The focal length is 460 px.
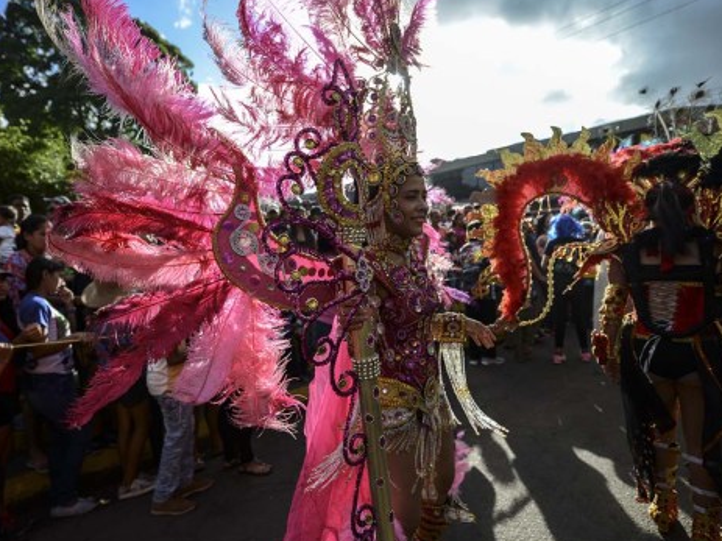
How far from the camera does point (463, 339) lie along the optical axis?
2222 mm

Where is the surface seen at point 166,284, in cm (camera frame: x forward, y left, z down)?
(182, 79, 6)

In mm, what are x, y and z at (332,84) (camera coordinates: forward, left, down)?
(1742, 110, -698)

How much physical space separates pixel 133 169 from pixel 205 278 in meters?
0.49

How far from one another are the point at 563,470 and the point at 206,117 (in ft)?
12.3

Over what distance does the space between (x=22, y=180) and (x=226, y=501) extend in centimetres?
835

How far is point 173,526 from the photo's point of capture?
3261mm

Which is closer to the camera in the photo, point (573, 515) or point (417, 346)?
point (417, 346)

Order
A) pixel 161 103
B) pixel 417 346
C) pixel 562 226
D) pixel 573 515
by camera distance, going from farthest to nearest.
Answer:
pixel 562 226 → pixel 573 515 → pixel 417 346 → pixel 161 103

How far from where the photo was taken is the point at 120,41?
5.05 ft

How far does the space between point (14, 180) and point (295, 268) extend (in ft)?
31.4

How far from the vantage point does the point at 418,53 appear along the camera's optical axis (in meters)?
2.11

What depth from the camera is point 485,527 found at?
10.3 feet

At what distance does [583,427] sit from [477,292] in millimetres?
2520

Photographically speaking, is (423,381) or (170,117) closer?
(170,117)

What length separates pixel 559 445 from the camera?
4.23m

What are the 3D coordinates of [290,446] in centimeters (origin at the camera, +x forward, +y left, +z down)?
(449, 70, 172)

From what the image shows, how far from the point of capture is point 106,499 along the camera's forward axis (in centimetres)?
366

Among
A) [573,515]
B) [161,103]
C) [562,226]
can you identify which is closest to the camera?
[161,103]

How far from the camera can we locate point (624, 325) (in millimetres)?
3072

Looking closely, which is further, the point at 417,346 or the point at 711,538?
the point at 711,538

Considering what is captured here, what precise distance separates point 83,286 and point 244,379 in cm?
356

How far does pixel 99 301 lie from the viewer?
3.08 m
